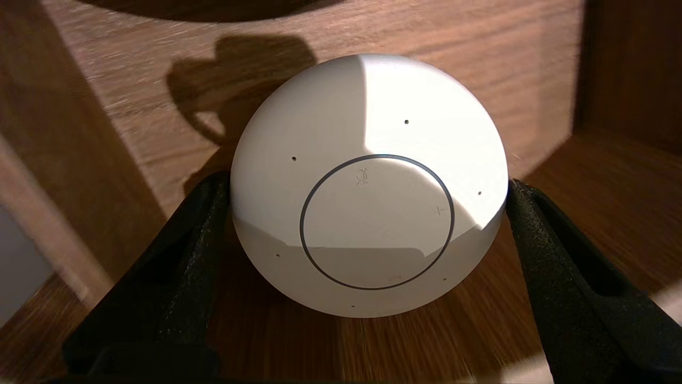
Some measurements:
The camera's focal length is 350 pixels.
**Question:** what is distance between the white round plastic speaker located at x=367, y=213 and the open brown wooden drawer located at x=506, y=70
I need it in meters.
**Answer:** 0.117 m.

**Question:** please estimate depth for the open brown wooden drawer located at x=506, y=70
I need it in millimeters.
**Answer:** 171 mm.

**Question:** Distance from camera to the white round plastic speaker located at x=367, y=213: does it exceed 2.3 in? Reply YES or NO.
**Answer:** YES.

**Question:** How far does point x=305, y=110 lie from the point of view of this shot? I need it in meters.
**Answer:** 0.103 m.

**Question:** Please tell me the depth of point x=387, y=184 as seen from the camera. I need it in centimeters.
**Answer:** 10.7 cm.

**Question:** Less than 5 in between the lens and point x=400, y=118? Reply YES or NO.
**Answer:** YES.

